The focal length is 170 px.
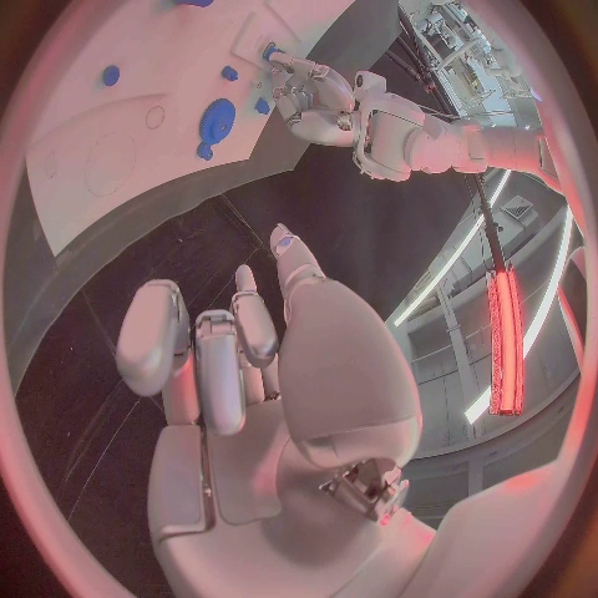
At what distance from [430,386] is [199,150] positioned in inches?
130.14

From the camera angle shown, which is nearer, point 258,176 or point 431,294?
point 258,176

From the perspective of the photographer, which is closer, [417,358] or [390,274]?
[390,274]

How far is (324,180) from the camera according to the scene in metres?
0.842

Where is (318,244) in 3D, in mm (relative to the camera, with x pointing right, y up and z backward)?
(155, 265, -1003)

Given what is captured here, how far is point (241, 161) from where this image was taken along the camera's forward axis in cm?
33.3

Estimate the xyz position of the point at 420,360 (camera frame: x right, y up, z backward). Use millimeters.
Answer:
(2176, -848, -2312)

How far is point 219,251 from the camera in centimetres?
79.1

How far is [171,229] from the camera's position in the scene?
0.657 meters

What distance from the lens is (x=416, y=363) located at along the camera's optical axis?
7.744ft

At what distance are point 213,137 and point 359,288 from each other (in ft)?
3.582

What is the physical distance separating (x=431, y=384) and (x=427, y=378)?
0.357 ft

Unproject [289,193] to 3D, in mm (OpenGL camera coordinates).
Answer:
(-19, 476, -881)

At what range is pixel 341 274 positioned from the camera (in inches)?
42.40

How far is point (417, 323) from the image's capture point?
2.361 meters

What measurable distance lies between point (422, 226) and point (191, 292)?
55.92 inches

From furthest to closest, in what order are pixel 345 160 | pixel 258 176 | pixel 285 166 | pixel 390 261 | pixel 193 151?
pixel 390 261
pixel 345 160
pixel 285 166
pixel 258 176
pixel 193 151

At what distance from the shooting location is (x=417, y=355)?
2.344 metres

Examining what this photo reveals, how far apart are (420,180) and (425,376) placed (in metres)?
2.581

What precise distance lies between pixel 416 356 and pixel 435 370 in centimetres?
38.4

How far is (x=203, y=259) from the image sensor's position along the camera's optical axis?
74.7 centimetres

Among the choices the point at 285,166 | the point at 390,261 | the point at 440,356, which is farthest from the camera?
the point at 440,356
